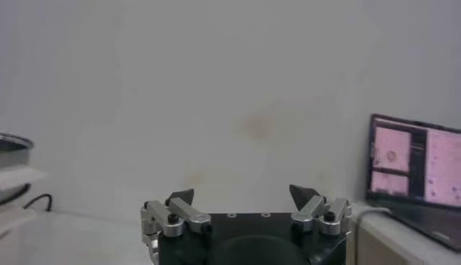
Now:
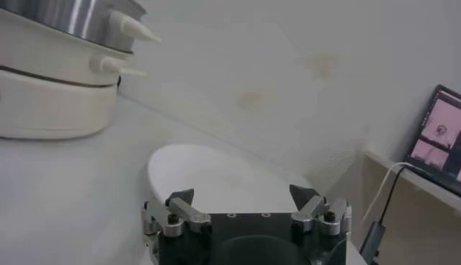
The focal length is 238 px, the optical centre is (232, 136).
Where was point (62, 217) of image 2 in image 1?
out of view
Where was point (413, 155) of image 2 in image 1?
[373, 189]
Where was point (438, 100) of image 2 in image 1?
[377, 128]
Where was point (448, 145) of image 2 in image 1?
[403, 169]
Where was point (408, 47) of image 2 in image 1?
[329, 89]
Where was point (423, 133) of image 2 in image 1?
[375, 164]
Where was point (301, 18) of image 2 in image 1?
[219, 90]
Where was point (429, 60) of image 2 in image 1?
[354, 95]
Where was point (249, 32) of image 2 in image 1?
[173, 117]
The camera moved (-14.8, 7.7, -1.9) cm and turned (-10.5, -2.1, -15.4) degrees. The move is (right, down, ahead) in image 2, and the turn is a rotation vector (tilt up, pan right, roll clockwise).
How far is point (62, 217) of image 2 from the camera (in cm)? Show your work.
Match in image 1: out of view, so can't triangulate
Estimated depth ≈ 22.8 cm
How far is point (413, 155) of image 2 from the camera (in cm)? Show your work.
Match in image 1: (373, 189)
Lens distortion: small
Without the rotation = (373, 189) rotated by (10.5, 2.1, 15.4) degrees = (366, 181)
Shift in x = 366 − 413 = -47 px
Pixels from centre = 366 − 232 = 134 px
Depth = (focal length × move right − pixels from centre × move ahead) ÷ shift = (238 × (-14.8) − 134 × (-1.9)) ÷ (-47) = (-3522.4 − (-254.6)) ÷ (-47) = -3267.8 ÷ (-47) = 69.5 cm
